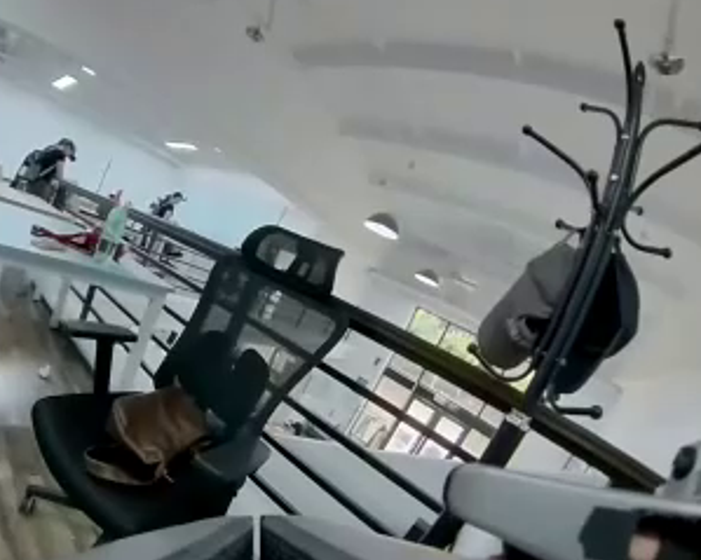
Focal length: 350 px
Need to know the nearer one: pixel (85,111) or pixel (263,497).
pixel (263,497)
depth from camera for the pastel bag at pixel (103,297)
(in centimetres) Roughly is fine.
I don't see any pastel bag in this image.
Where in the image can you see the brown bag?
(155,427)
